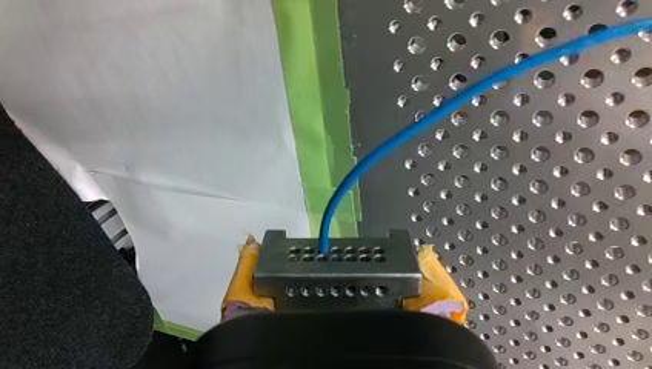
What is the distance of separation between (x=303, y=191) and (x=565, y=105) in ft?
0.570

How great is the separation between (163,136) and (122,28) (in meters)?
0.088

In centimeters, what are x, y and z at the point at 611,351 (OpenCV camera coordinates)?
(18.0, 9.8, 29.4)

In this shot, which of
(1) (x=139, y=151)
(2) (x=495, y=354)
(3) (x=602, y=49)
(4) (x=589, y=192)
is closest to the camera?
(3) (x=602, y=49)

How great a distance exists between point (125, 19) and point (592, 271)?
0.340 meters

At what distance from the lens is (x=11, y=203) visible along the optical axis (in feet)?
1.491

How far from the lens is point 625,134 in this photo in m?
0.219

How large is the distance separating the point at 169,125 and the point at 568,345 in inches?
12.97

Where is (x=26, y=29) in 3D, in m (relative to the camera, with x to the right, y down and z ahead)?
(-0.242, -0.135, 0.372)

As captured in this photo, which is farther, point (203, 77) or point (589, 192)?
point (203, 77)

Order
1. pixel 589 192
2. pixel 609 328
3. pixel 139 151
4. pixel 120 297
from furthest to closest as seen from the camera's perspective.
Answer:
pixel 120 297 > pixel 139 151 > pixel 609 328 > pixel 589 192

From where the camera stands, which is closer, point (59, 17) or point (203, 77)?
point (203, 77)

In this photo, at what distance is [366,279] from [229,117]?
0.236 metres

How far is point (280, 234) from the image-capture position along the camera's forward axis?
0.140 metres

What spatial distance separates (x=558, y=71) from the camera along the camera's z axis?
0.706 ft

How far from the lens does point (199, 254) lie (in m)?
0.454

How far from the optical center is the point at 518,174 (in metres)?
0.253

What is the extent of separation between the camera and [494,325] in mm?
324

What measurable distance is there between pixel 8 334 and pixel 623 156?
0.518 m

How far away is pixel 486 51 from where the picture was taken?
225 millimetres

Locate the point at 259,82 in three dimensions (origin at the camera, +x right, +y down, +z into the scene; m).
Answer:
(-0.044, -0.074, 0.296)

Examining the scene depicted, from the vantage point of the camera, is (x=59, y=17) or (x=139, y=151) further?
(x=139, y=151)

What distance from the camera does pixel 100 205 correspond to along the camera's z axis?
0.518 metres
